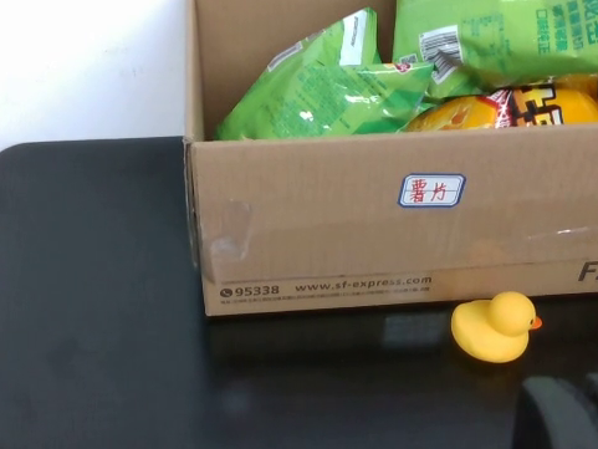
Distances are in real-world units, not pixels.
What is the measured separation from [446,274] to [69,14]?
0.350 meters

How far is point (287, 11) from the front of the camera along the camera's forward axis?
1.909ft

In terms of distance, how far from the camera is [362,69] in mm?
481

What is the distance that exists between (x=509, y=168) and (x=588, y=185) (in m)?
0.056

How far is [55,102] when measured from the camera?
0.636 m

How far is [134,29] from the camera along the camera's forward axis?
602 mm

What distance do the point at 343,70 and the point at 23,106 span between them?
0.994ft

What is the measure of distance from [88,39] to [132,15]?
4.1 centimetres

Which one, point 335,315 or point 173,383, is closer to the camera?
point 173,383

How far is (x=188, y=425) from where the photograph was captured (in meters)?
0.453

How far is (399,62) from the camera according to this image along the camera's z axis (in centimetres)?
52.1

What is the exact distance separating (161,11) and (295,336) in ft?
0.919

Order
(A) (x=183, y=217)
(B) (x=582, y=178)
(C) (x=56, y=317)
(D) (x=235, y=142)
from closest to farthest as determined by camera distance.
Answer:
(D) (x=235, y=142) < (B) (x=582, y=178) < (C) (x=56, y=317) < (A) (x=183, y=217)

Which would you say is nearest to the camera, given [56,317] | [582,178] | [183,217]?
[582,178]

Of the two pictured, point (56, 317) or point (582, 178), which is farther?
point (56, 317)

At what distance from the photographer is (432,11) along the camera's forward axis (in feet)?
1.658

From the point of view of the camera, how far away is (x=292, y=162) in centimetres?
42.4

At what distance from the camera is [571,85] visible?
52.1 centimetres

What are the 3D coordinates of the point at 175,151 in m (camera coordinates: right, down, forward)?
(-0.108, -0.064, 0.655)

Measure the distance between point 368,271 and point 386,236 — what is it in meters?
0.034

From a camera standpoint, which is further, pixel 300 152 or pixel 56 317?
pixel 56 317

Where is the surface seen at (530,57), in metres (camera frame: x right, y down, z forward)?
(0.144, -0.104, 0.479)

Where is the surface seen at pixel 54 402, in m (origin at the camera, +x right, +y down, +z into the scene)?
(-0.152, 0.111, 0.463)
